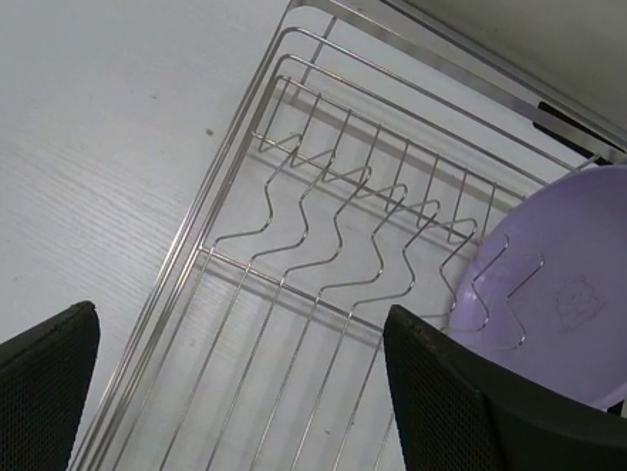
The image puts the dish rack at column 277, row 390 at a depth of 435 mm.
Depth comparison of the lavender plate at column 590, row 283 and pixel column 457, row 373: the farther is the lavender plate at column 590, row 283.
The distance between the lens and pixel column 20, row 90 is 437 mm.
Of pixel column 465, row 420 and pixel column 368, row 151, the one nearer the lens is pixel column 465, row 420.
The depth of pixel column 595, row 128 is 612 mm.
